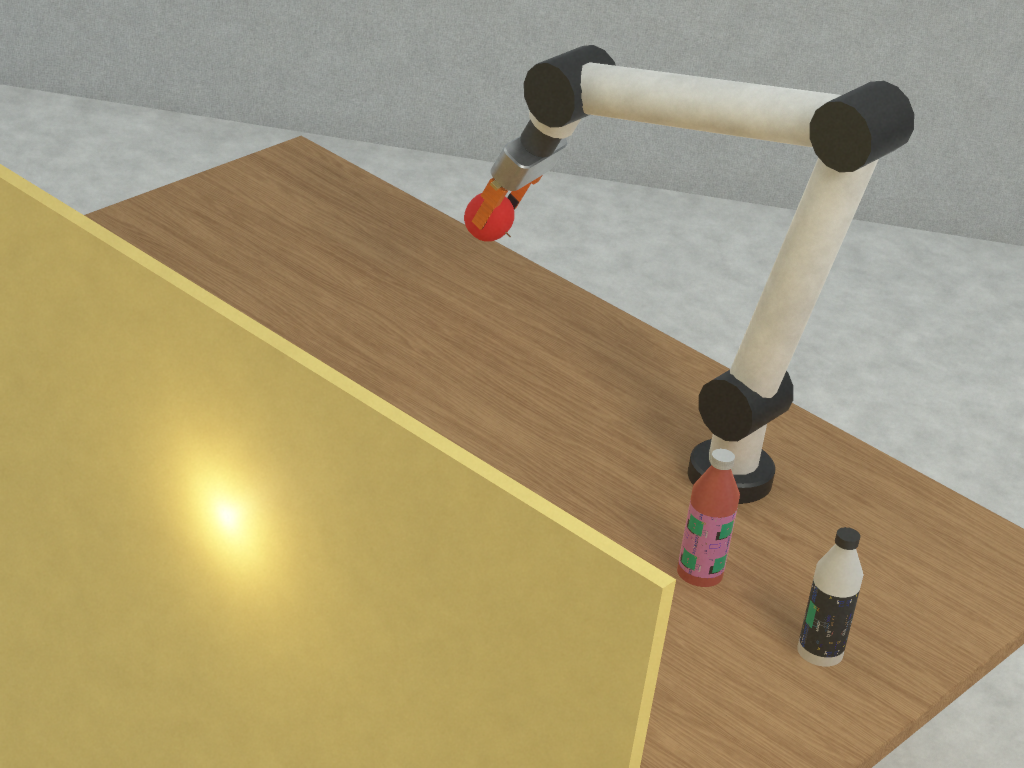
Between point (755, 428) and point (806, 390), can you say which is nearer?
point (755, 428)

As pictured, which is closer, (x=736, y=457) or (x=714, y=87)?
(x=714, y=87)

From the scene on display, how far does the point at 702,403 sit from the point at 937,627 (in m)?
0.445

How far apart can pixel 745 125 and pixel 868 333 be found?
2.005 m

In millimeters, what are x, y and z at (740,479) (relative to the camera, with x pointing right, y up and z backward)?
(321, -134, -3151)

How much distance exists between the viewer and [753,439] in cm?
313.1

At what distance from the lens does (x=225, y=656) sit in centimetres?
261.1

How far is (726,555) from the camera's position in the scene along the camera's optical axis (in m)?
2.983

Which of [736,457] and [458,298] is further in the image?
[458,298]

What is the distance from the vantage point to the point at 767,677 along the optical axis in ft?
9.343

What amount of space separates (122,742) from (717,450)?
33.37 inches

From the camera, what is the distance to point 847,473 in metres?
3.257

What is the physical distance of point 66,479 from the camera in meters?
2.713

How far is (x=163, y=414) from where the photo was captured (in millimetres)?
2526

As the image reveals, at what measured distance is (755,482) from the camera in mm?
3149

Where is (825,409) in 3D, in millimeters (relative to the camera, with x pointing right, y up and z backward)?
(639, -52, -4577)

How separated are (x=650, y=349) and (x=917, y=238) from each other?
6.342 ft
